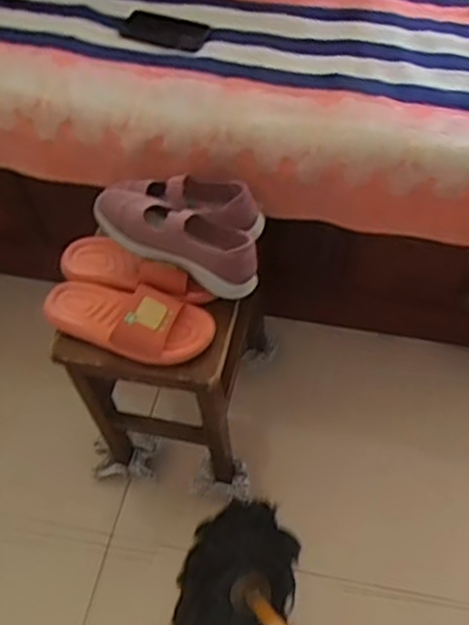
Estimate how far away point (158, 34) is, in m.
1.222
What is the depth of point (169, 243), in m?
0.946
